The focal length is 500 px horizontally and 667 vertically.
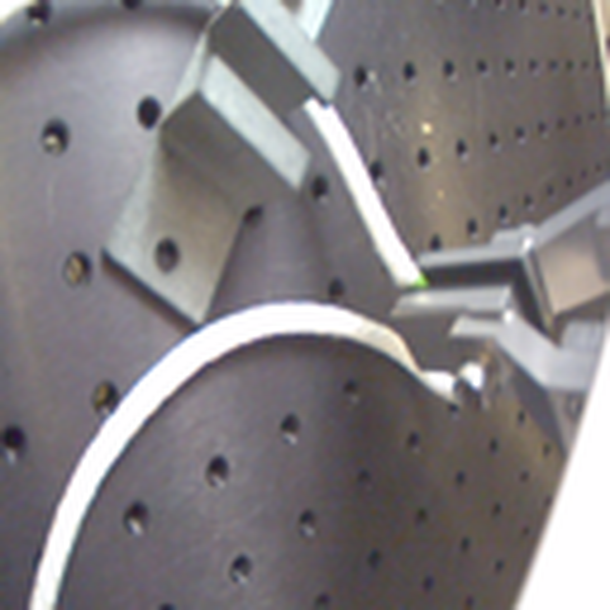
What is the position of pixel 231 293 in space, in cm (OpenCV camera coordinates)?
(-2.1, -0.3, 13.6)

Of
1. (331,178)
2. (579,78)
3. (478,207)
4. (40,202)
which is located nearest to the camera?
(40,202)

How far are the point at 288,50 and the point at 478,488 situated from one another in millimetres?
164

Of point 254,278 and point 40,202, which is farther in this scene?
point 254,278

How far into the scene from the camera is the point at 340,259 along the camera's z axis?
0.158 meters

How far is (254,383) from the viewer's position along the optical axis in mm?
141

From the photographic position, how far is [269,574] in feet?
0.478

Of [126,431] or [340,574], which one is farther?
[340,574]

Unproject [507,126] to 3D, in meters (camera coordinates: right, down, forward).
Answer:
(0.092, -0.064, 0.215)

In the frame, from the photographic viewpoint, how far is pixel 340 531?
162 mm

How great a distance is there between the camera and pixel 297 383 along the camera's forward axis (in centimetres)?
15.0

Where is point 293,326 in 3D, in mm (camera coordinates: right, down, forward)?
(-5, 4, 141)

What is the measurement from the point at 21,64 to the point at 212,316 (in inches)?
2.75

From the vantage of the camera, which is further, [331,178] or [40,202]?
[331,178]

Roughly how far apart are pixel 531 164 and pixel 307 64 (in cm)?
15.7

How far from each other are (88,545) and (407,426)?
0.114 metres

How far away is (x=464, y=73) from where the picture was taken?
19.5cm

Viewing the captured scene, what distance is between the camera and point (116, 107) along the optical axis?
0.115m

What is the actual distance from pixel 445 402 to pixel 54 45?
0.163 metres

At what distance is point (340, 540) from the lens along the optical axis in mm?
162

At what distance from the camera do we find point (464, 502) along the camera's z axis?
0.667 feet

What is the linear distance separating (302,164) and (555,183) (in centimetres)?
18.6

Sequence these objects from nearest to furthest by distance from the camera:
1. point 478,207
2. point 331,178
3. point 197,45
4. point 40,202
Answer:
point 40,202, point 197,45, point 331,178, point 478,207
